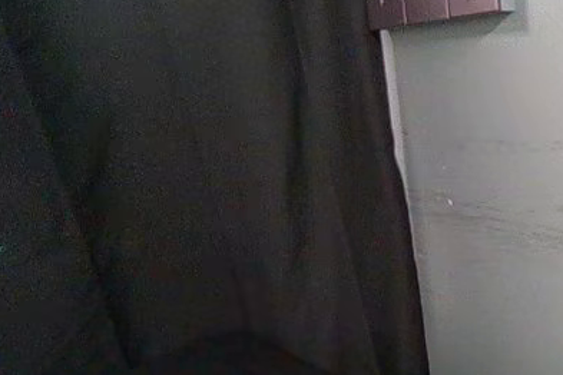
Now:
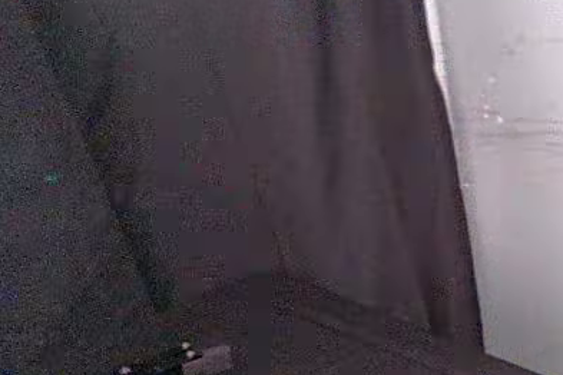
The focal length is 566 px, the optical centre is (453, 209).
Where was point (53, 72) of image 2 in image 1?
[52, 157]
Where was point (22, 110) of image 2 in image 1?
[21, 191]
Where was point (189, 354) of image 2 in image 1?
out of view
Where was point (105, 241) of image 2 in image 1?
[86, 305]
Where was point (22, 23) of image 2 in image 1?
[29, 116]
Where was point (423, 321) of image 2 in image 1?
out of view
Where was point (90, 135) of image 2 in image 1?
[80, 211]
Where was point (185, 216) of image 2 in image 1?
[161, 282]
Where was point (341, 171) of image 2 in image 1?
[306, 241]
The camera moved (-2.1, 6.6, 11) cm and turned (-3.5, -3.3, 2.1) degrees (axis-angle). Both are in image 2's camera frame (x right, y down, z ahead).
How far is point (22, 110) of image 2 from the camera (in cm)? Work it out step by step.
Match in image 1: (21, 191)
Lens distortion: too large to triangulate
Estimated depth ≈ 65.2 cm
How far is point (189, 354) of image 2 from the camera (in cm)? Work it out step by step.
Match in image 1: out of view, so can't triangulate
Estimated depth ≈ 41.4 cm
